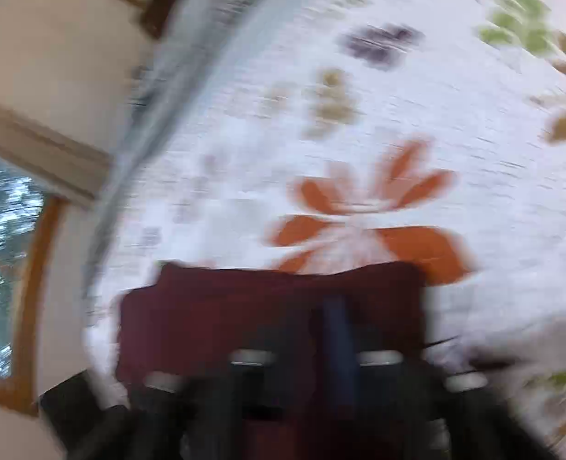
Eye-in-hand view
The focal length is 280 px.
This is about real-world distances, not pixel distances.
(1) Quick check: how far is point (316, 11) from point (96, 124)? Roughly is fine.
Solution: Approximately 188 centimeters.
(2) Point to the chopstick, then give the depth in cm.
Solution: This photo doesn't show any chopstick.
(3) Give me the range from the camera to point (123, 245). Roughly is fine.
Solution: Approximately 83 centimeters.
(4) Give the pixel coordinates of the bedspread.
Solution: (476, 140)
